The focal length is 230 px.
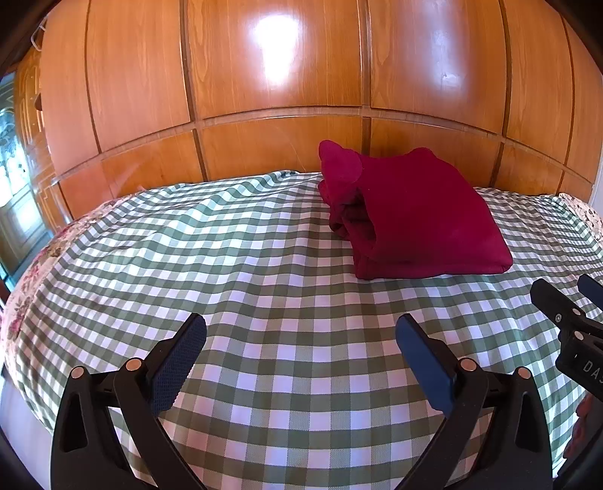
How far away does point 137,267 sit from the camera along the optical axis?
27.0 centimetres

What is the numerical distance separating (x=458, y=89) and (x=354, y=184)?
0.409 m

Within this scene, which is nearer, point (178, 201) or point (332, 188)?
point (332, 188)

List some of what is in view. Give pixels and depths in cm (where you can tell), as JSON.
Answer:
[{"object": "dark red garment", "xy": [415, 215], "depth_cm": 22.7}, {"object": "floral cover", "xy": [23, 301]}]

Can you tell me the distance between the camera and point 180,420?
123 millimetres

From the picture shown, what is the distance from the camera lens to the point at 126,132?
44.8cm

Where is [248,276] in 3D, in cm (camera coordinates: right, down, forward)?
(-5.9, 2.8, 24.9)

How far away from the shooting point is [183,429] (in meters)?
0.117

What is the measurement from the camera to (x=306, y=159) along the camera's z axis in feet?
1.646

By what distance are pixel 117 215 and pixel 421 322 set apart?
0.608 m

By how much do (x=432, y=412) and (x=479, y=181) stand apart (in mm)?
594

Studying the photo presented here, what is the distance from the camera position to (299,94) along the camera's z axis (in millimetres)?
407

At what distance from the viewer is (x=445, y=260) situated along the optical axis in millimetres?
215

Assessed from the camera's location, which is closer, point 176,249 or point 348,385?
point 348,385

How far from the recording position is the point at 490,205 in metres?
0.342

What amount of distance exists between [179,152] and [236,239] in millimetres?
384

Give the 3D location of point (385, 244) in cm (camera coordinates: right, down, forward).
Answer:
(7.9, -0.5, 21.0)

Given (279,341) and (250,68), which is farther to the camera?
(250,68)
